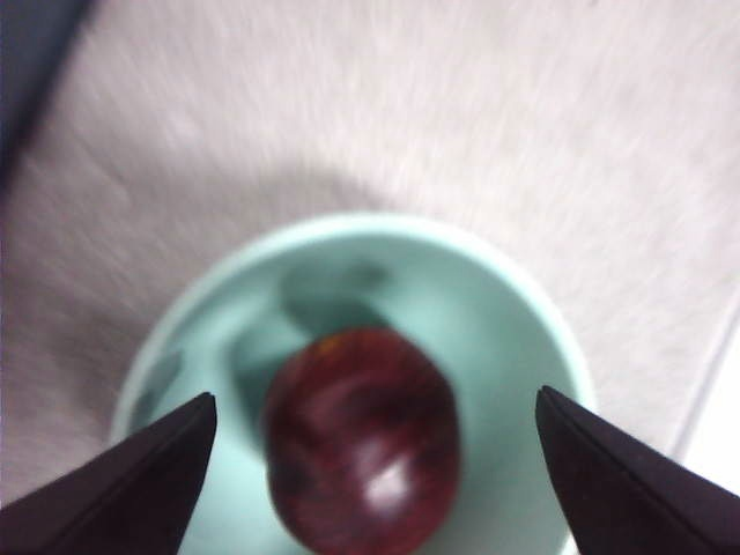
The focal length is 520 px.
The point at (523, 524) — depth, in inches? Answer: 6.1
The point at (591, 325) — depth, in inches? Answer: 8.0
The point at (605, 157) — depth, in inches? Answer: 7.9
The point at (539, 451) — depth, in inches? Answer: 6.2
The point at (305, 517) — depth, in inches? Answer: 5.2
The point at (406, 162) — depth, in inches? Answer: 7.4
